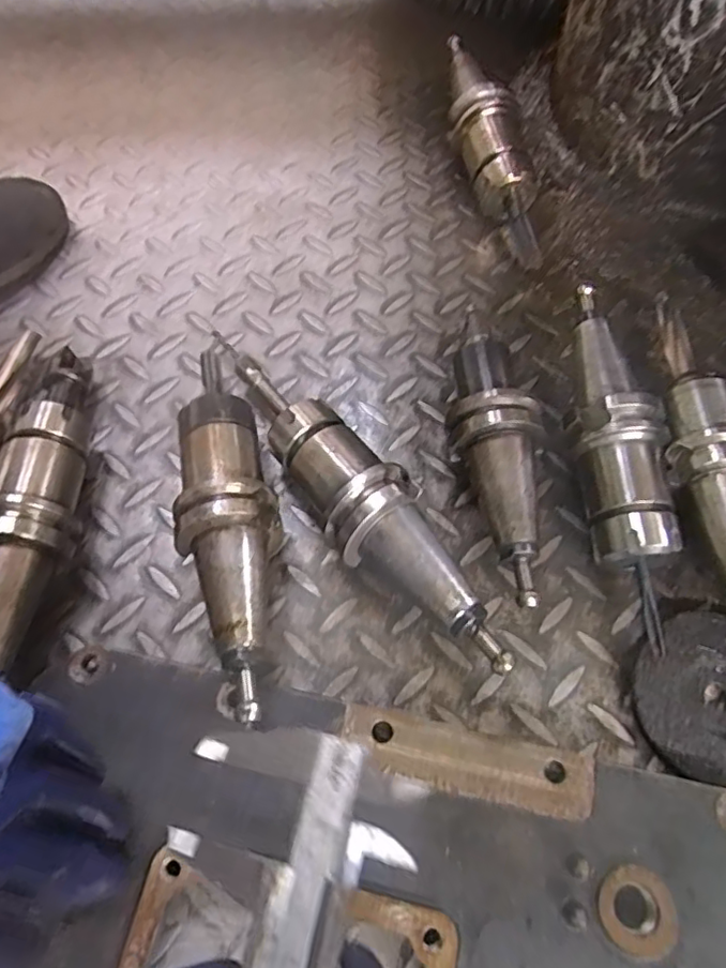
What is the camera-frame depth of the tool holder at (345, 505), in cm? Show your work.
Opposite edges: (214, 335), (509, 670)
Actual size across the view ≈ 27.6 cm
Size in the image = √((509 − 214)² + (670 − 335)²) = 446 px
Focal length ≈ 630 px
Depth = focal length × actual size ÷ size in the image = 630 × 27.6 ÷ 446 = 39.0 cm
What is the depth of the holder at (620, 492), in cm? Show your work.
Opposite edges: (581, 285), (660, 654)
Actual size across the view ≈ 23.6 cm
Size in the image = √((660 − 581)² + (654 − 285)²) = 377 px
Depth = focal length × actual size ÷ size in the image = 630 × 23.6 ÷ 377 = 39.4 cm
